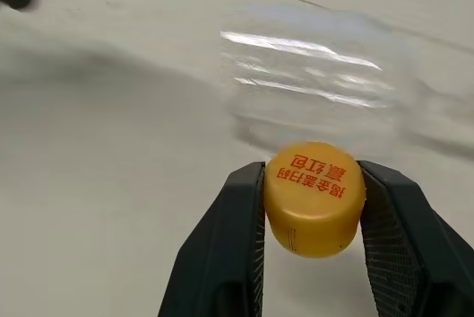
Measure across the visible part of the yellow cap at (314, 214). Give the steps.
Physical size ~ 2.9 cm
Edge pixels: (314, 142), (314, 257)
Apparent size = 257 - 142 = 115 px
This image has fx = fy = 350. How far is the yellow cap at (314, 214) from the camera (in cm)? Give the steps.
Distance from the camera = focal length * physical size / apparent size = 350 * 2.9 / 115 = 8.8 cm
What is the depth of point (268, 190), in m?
0.086
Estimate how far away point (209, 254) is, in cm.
6.4
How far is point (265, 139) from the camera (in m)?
0.182
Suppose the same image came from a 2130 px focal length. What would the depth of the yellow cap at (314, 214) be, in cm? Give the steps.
Distance from the camera = focal length * physical size / apparent size = 2130 * 2.9 / 115 = 53.7 cm
